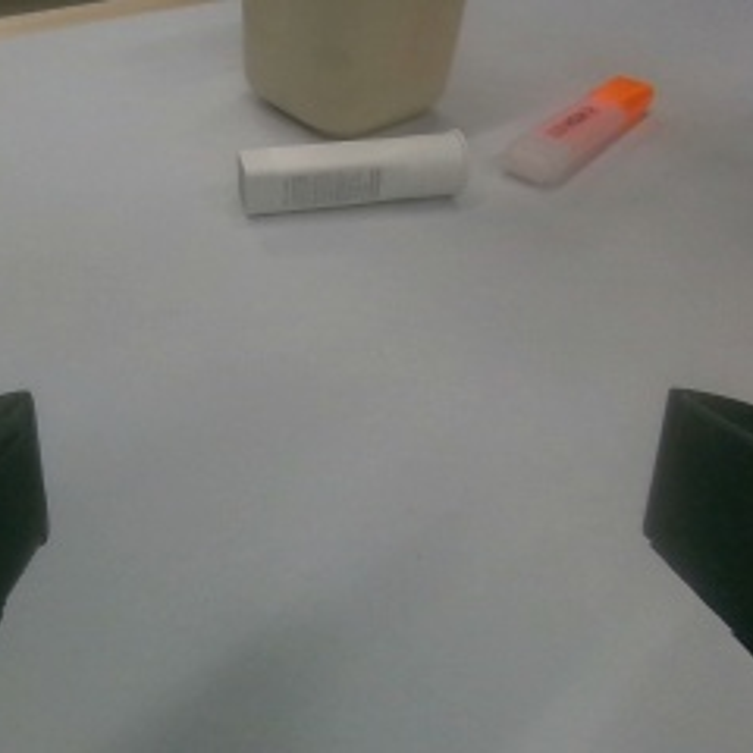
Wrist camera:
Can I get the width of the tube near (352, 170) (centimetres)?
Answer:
2.3
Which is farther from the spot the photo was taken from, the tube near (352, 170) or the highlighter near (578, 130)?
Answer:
highlighter
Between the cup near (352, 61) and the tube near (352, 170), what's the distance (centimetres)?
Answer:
5.7
